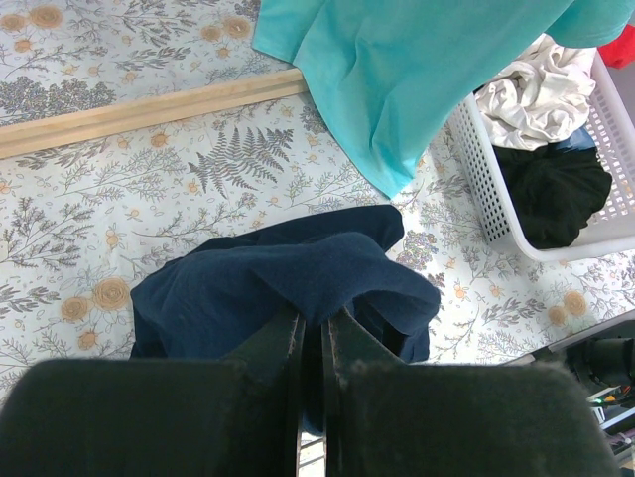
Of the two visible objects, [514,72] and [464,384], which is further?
[514,72]

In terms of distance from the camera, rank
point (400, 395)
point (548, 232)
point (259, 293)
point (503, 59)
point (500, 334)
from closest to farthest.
point (400, 395), point (259, 293), point (503, 59), point (548, 232), point (500, 334)

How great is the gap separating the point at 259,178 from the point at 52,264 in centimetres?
27.0

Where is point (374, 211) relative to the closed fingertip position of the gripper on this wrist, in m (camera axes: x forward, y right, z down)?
(0.386, 0.079, -0.064)

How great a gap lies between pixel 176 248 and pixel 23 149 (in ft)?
0.713

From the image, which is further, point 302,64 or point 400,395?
point 302,64

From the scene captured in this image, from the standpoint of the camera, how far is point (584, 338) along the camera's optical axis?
56.7 cm

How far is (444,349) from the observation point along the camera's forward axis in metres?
0.519

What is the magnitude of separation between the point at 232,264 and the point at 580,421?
11.5 centimetres

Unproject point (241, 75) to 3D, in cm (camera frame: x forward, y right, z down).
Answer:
(57.0, -11.7, -25.0)

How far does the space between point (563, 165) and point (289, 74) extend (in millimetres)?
417

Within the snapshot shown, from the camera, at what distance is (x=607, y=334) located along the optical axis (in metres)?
0.570

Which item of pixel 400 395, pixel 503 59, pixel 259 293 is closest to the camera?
pixel 400 395

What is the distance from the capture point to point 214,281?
13.9 centimetres

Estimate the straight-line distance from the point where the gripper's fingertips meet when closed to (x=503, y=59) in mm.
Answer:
301

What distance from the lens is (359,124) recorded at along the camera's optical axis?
1.851 feet

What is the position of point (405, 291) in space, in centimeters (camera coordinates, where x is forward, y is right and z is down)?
(13.8, 3.0, 1.7)

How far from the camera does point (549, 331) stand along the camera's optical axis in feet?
1.844

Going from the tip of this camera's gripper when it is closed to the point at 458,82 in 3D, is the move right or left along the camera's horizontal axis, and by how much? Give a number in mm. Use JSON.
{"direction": "right", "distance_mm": 141}

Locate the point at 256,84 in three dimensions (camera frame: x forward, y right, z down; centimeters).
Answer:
(52.2, -8.7, -21.6)

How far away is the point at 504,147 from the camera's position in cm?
55.2

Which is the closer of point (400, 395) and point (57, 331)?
point (400, 395)

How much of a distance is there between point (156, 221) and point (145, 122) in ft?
0.444

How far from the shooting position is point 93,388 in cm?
3.3

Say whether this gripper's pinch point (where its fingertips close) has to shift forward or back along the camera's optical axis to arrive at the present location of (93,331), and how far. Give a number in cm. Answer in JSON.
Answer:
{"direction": "forward", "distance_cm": 28.6}

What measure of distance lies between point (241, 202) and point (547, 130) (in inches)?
17.17

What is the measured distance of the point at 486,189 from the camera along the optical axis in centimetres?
53.5
